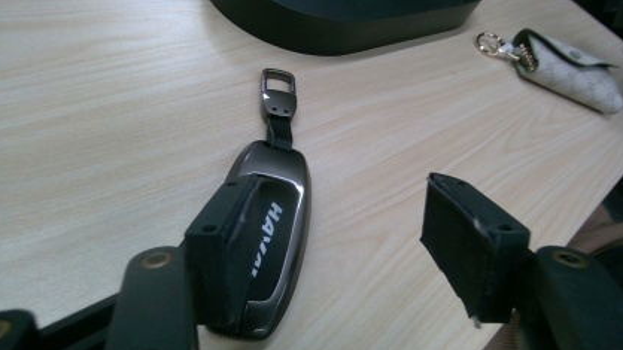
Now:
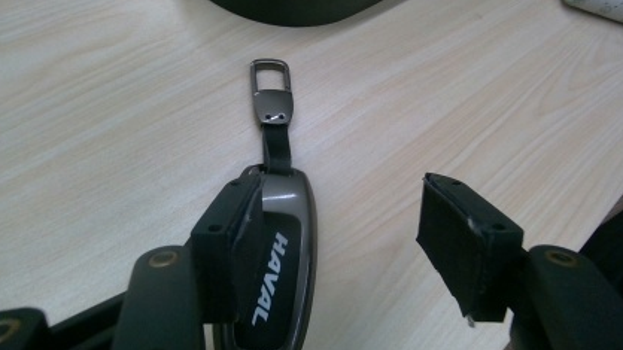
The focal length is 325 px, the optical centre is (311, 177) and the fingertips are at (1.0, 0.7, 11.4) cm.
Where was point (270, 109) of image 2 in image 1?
[277, 104]
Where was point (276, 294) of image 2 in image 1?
[267, 254]
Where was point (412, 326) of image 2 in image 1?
[395, 313]
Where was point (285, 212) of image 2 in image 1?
[284, 180]
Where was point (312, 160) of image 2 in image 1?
[308, 153]
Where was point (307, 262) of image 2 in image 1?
[299, 230]
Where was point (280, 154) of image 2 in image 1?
[284, 136]
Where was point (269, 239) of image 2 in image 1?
[264, 208]
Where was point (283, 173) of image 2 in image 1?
[285, 151]
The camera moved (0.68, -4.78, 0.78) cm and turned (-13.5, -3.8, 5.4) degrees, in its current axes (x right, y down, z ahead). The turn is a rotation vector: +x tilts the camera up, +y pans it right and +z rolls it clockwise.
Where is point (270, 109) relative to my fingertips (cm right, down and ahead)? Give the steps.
Match in image 1: (277, 104)
Lens distortion: small
Corrected for the turn = (277, 104) rotated by (13.5, 3.8, -5.4) degrees = (286, 21)
Disparity in y = 21 - 109 = -88 px
Pixels from centre = 21 - 177 = -156 px
Depth = (focal length × move down - pixels from centre × move ahead) / disparity = (325 × (-4.78) - (-156) × 0.78) / (-88) = (-1553.5 - (-121.68)) / (-88) = -1431.82 / (-88) = 16.3 cm
Right of the camera = (x - centre x) × depth / focal length = (270 - 311) × 16.3 / 325 = -2.1 cm
Down from the camera = (y - centre y) × depth / focal length = (109 - 177) × 16.3 / 325 = -3.4 cm
From the fingertips = (right, down, depth) - fingertips = (-2.1, -3.4, 16.3) - (1.0, 0.7, 11.4) = (-3.1, -4.1, 4.9) cm
Between the fingers? no
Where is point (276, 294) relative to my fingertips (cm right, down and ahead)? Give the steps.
Match in image 1: (267, 254)
Lens distortion: small
Corrected for the turn = (267, 254) rotated by (13.5, 3.8, -5.4) degrees = (293, 179)
Disparity in y = 179 - 294 = -115 px
Pixels from centre = 179 - 177 = 2 px
Depth = (focal length × move down - pixels from centre × move ahead) / disparity = (325 × (-4.78) - 2 × 0.78) / (-115) = (-1553.5 - 1.56) / (-115) = -1555.06 / (-115) = 13.5 cm
Right of the camera = (x - centre x) × depth / focal length = (276 - 311) × 13.5 / 325 = -1.5 cm
Down from the camera = (y - centre y) × depth / focal length = (294 - 177) × 13.5 / 325 = 4.9 cm
From the fingertips = (right, down, depth) - fingertips = (-1.5, 4.9, 13.5) - (1.0, 0.7, 11.4) = (-2.5, 4.2, 2.1) cm
Between the fingers? no
